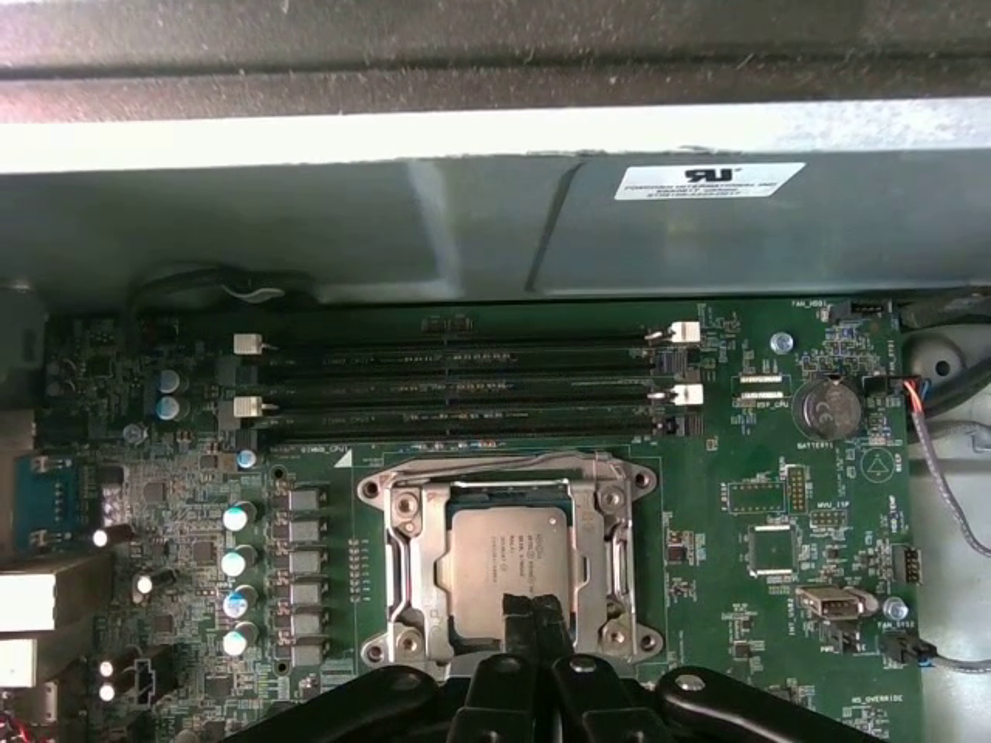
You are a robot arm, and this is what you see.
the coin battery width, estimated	2.3cm
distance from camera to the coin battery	21.0cm
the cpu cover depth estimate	20.6cm
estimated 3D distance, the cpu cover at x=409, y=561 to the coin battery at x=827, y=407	15.3cm
